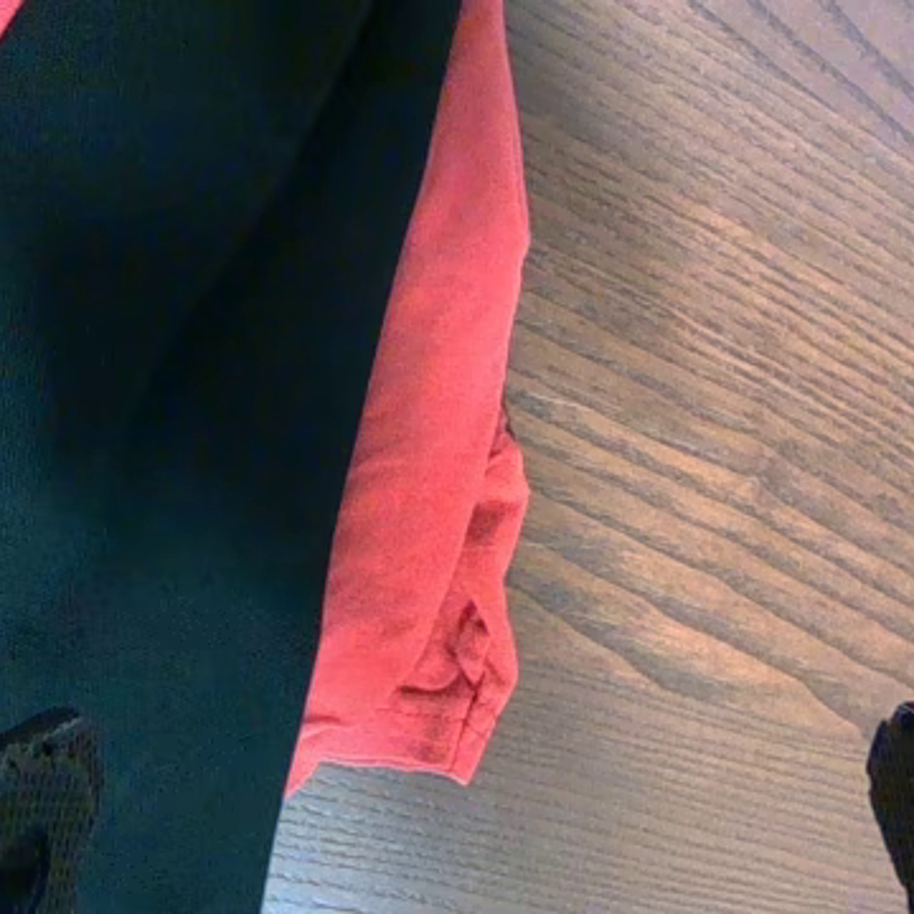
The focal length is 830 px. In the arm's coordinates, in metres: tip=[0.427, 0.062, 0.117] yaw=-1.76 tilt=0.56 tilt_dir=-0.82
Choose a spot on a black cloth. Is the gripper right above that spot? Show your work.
Black cloth: at (11, 458)
Where the gripper would land: (326, 594)
Offset right in the picture ≈ -0.064 m
Offset up in the picture ≈ 0.032 m
Picture right, in the arm's axes = (cos(yaw), sin(yaw)) = (cos(-1.76), sin(-1.76)) = (-0.188, -0.982)
Picture up, in the arm's axes = (-sin(yaw), cos(yaw)) = (0.982, -0.188)
Move = offset right · picture right + offset up · picture up = -0.064 · (-0.188, -0.982) + 0.032 · (0.982, -0.188) = (0.043, 0.057) m
Goal = tip + move = (0.427, 0.062) + (0.043, 0.057) = (0.470, 0.119) m
Distance to move = √(0.043² + 0.057²) = 0.071 m
Lined up (within 0.02 m)? 0.071 ≥ 0.02, so no
